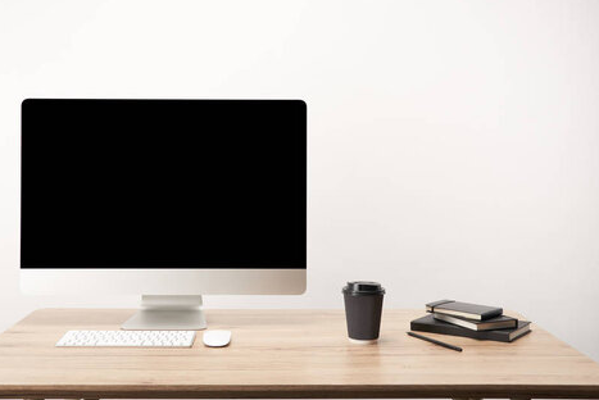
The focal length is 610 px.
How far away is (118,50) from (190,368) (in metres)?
1.38

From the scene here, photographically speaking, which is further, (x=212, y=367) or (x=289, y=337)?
(x=289, y=337)

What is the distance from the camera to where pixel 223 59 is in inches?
86.2

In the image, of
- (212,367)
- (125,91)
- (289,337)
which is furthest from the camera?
(125,91)

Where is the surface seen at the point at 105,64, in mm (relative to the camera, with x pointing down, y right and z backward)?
(-490, -702, -2165)

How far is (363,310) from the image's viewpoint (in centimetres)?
139

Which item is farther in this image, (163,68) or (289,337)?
(163,68)

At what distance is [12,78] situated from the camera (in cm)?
216

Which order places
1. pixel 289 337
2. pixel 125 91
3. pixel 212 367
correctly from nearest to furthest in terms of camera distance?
pixel 212 367 → pixel 289 337 → pixel 125 91

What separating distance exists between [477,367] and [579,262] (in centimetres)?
126

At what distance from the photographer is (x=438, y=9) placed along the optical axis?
87.7 inches

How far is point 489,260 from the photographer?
89.3 inches

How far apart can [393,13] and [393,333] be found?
1.25m

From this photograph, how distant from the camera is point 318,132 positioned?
2228mm

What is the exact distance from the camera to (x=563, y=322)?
2.29 meters

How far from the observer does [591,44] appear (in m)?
2.26

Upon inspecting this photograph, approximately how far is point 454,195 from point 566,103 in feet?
1.74

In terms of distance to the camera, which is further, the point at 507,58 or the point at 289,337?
the point at 507,58

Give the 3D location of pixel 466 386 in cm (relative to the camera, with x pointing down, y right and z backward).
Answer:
(34, 30, -111)

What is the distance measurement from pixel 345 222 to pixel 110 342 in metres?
1.11

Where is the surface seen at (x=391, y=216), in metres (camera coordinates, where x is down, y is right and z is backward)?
(0.06, 0.34, -2.25)

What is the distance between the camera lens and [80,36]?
2161 millimetres

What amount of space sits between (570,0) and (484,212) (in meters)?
0.84
